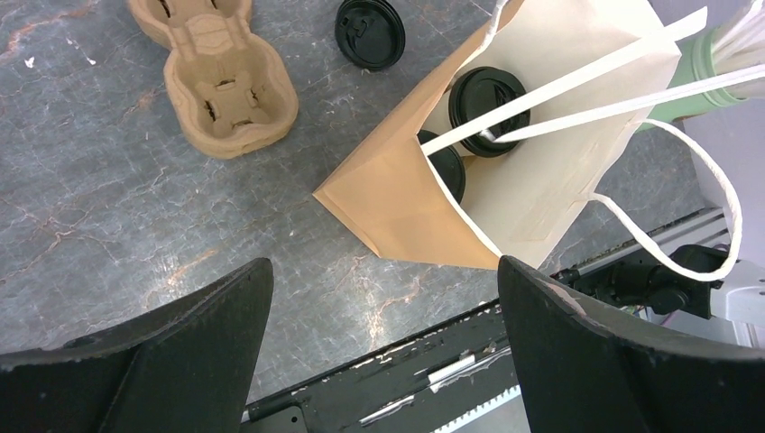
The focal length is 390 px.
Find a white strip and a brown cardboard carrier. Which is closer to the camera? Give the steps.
White strip: pixel (681, 29), depth ≈ 27.7 cm
Brown cardboard carrier: pixel (232, 95), depth ≈ 39.3 cm
Comparison: 27.7 < 39.3
Closer: white strip
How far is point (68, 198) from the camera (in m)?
0.364
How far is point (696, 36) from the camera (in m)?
0.534
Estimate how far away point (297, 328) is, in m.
0.432
